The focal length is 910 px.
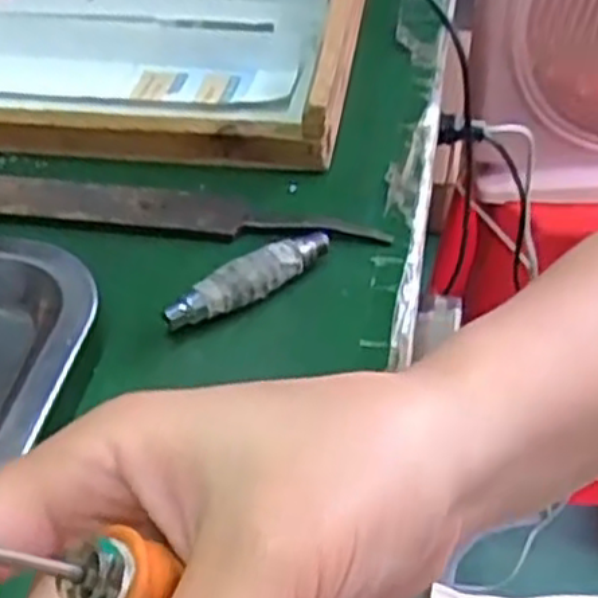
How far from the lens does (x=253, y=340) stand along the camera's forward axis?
33.2 cm

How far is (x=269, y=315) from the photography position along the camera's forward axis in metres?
0.340

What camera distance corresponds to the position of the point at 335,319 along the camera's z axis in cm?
34.1

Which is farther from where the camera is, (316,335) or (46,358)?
(316,335)

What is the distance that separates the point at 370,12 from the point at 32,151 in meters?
0.200

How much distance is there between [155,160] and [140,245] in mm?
63

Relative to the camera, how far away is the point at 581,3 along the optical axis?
79.6 centimetres

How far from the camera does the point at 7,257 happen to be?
34.2cm

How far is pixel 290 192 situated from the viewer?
400 mm

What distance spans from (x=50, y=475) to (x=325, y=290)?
0.194 m

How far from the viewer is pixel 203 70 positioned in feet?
1.503

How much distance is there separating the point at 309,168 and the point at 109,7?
8.43 inches

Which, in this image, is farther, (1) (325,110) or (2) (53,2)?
(2) (53,2)

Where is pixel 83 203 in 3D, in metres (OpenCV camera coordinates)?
(-0.091, -0.039, 0.384)

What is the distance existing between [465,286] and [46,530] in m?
0.804

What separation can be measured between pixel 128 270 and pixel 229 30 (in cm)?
15.9

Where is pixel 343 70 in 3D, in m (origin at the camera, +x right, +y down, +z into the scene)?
(0.019, -0.101, 0.426)

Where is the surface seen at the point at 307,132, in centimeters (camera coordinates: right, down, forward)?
(0.2, -6.8, 39.1)

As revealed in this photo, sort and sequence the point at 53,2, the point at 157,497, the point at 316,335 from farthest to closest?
the point at 53,2 > the point at 316,335 > the point at 157,497

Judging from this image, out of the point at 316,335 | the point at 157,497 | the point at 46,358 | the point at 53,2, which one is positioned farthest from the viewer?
the point at 53,2

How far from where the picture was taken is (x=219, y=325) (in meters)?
0.333

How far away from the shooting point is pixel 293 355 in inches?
13.14
